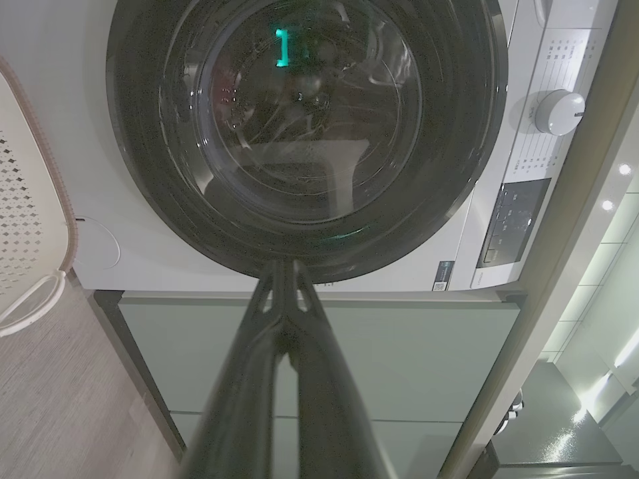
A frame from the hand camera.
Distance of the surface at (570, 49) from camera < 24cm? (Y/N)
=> N.
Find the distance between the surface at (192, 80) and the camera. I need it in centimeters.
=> About 40.8cm.
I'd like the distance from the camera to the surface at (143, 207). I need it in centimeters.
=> About 50.1cm.
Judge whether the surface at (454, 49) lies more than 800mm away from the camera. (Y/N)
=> N.
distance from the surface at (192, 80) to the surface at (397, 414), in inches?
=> About 33.3in.
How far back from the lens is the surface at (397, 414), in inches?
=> About 32.6in.
